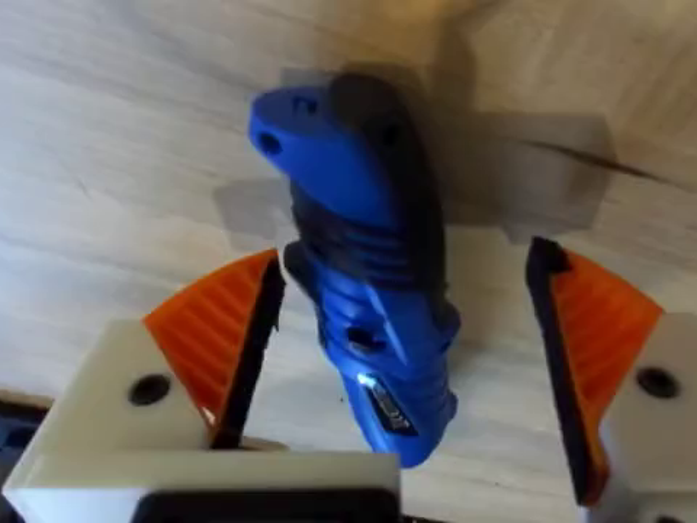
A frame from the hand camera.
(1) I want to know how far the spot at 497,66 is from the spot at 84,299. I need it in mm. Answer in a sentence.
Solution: Going straight from the spot at 497,66 to the spot at 84,299 covers 225 mm.
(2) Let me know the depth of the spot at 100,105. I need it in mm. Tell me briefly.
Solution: The spot at 100,105 is at a depth of 200 mm.
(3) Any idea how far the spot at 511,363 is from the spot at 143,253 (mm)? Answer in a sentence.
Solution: The vector from the spot at 511,363 to the spot at 143,253 has a length of 193 mm.
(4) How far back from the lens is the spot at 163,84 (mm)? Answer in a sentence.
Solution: Relative to the camera, the spot at 163,84 sits at a depth of 192 mm.
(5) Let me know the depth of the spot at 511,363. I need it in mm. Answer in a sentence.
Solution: Along the camera's viewing axis, the spot at 511,363 is 282 mm out.
